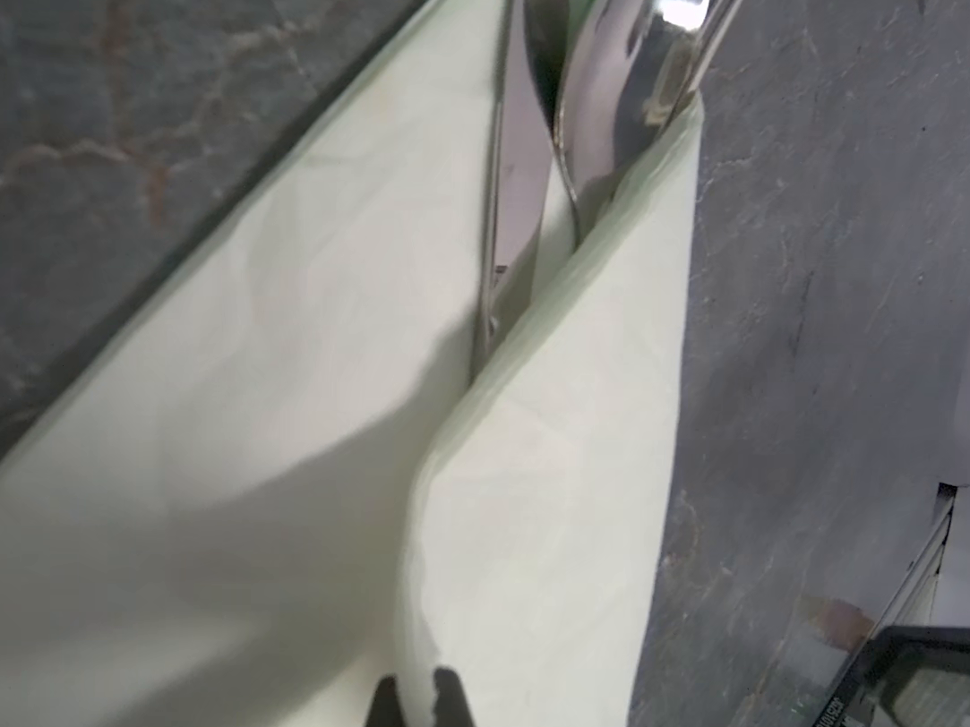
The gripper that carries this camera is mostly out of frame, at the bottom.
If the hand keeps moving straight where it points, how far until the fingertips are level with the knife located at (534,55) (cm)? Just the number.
5.4

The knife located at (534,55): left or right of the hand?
right

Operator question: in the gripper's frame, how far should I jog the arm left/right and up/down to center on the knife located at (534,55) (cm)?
2.4 to the right, then 8.6 up

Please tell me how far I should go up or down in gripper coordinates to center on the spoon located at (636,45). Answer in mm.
87 up

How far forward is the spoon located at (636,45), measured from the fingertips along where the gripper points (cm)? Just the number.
6.0

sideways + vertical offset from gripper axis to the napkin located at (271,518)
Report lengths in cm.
1.9 to the left, then 2.8 up

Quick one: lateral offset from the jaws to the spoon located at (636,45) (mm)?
43 to the right

